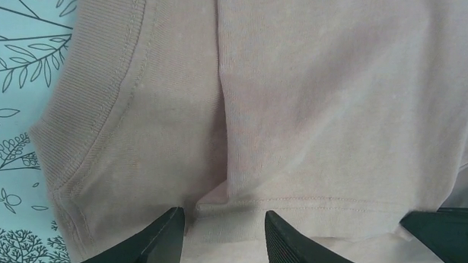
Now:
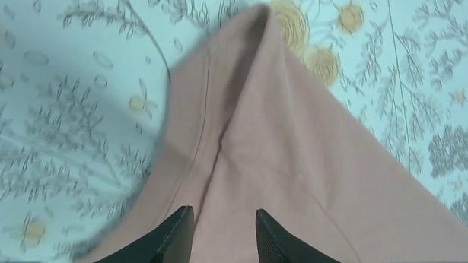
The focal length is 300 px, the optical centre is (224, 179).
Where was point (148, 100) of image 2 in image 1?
out of view
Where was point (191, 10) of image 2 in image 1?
out of view
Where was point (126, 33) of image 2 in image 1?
out of view
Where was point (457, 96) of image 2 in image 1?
out of view
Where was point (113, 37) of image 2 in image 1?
out of view
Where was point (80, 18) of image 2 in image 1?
out of view
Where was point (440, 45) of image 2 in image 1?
out of view
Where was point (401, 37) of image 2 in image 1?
out of view
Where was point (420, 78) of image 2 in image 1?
out of view
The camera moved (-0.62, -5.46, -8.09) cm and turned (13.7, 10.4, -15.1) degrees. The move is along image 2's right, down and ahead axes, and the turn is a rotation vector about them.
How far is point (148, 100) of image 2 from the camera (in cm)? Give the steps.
In image 1: out of view, so can't triangulate
Estimated depth ≈ 17.7 cm
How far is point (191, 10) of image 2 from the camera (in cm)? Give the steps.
In image 1: out of view, so can't triangulate
Estimated depth ≈ 16.9 cm
